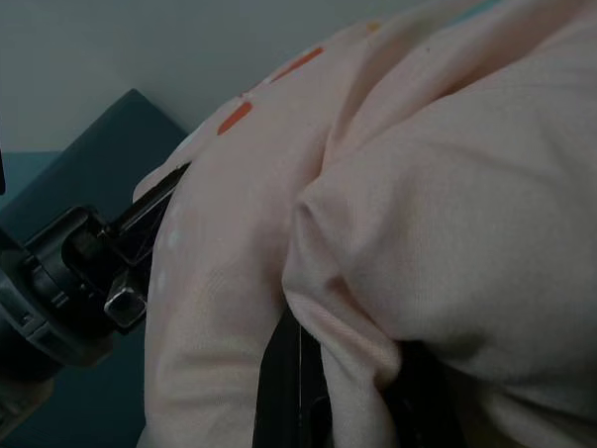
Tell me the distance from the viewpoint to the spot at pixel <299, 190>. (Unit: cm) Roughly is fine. 10 cm or so.
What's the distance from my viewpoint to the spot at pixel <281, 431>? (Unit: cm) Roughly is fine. I'd say 6 cm.
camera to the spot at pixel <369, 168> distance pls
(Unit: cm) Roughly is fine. Its depth is about 7 cm.
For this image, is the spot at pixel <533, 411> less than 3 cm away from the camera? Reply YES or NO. NO.
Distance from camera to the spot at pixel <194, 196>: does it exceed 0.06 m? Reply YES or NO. YES.
